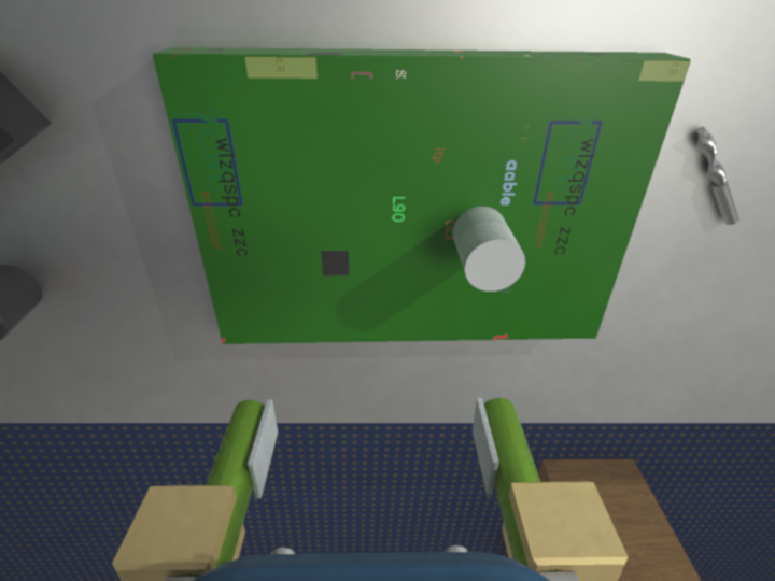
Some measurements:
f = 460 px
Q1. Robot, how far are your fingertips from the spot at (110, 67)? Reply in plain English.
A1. The Euclidean distance from the gripper fingertips to the spot at (110, 67) is 21.8 centimeters.

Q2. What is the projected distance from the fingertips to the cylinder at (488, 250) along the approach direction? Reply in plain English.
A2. The axial distance from the jaws to the cylinder at (488, 250) is 9.2 centimeters.

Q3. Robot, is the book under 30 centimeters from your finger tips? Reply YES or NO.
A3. YES

